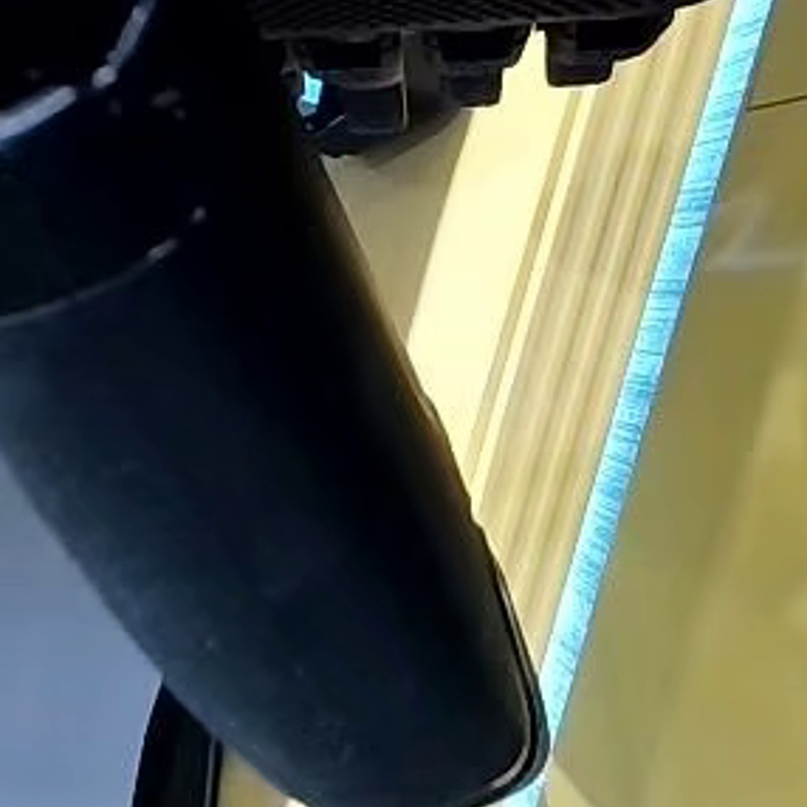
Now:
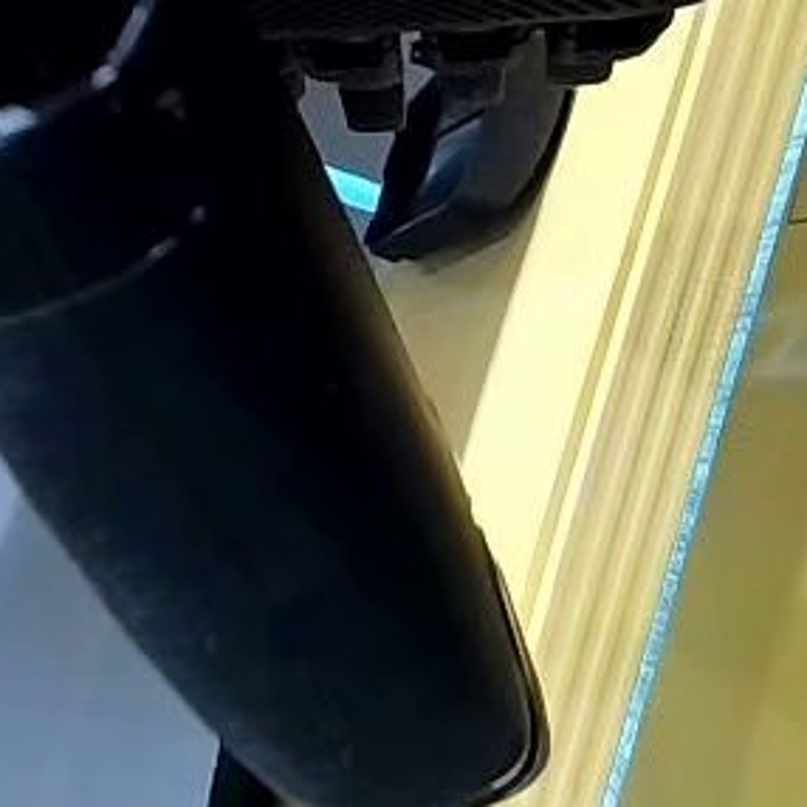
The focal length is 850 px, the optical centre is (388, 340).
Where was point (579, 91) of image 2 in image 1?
out of view
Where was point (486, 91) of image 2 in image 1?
on the gripper
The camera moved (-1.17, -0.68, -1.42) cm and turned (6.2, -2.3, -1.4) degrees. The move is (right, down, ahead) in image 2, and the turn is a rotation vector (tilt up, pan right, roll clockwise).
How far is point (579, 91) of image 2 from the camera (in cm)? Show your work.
In image 1: out of view, so can't triangulate
Estimated depth ≈ 38.5 cm
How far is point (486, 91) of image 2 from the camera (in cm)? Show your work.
In image 1: it moves with the camera, so can't triangulate
Estimated depth ≈ 12.7 cm
